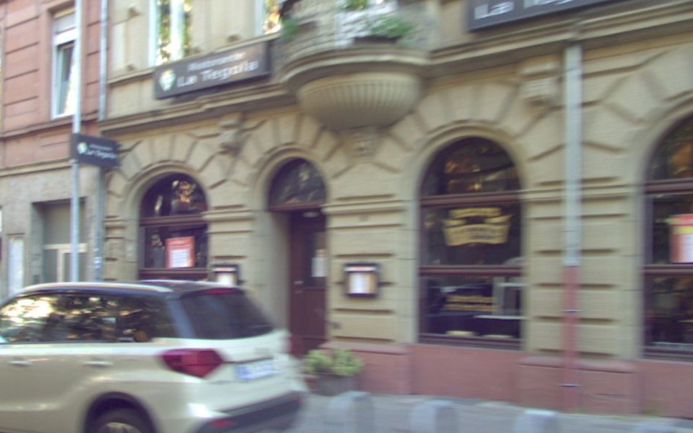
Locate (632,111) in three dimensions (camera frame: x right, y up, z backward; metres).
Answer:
(3.02, 1.08, -8.71)

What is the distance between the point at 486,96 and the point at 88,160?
22.1 feet

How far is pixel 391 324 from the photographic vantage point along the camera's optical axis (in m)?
9.92

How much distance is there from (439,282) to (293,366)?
5.72 meters

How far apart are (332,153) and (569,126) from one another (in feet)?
10.3

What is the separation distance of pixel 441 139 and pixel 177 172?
4.82 metres

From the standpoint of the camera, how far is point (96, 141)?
12.4m

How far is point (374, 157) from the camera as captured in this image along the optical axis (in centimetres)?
1029

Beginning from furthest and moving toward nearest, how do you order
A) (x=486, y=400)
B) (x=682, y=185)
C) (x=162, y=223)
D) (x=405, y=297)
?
(x=162, y=223) > (x=405, y=297) > (x=486, y=400) > (x=682, y=185)

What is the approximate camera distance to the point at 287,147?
11078mm

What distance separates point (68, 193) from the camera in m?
13.6

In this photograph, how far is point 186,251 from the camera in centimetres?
1257

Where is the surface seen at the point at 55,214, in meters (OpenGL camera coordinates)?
(-5.95, 0.07, -14.39)

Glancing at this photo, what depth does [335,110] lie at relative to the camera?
9829mm

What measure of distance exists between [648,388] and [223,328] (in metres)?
5.27

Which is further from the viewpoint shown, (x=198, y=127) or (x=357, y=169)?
(x=198, y=127)

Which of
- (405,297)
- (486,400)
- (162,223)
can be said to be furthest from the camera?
(162,223)

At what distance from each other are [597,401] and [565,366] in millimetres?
482

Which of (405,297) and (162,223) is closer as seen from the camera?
(405,297)

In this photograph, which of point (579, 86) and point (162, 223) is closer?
point (579, 86)

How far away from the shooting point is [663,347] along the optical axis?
8725mm

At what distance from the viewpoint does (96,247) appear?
509 inches

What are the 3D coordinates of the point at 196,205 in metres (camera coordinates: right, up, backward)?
(-2.67, 0.20, -12.93)
